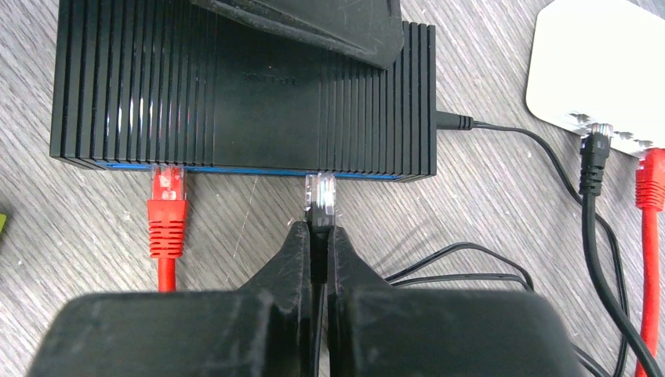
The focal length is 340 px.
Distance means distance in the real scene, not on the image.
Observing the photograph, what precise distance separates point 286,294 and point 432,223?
111 millimetres

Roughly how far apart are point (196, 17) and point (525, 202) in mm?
179

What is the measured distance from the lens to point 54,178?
130 mm

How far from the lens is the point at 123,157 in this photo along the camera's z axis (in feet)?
0.367

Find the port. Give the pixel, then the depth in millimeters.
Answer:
(320, 175), 131 millimeters

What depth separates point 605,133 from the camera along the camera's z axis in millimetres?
172

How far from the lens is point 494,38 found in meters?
0.184

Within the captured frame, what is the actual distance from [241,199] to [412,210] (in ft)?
0.265

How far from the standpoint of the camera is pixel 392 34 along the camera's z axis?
124mm

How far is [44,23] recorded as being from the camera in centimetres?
13.2

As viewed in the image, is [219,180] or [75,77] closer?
[75,77]

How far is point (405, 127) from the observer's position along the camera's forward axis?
0.136m

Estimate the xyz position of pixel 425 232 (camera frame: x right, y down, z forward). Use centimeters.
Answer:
(4.8, 1.9, 16.7)

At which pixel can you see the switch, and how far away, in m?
(236, 87), 0.121 m

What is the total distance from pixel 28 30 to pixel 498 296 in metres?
0.180

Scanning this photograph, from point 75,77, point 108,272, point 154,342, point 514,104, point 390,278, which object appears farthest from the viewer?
point 514,104

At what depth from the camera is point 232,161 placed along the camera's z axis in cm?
12.0

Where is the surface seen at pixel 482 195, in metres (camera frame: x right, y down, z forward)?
(0.081, 0.002, 0.176)

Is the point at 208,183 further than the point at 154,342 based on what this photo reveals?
Yes
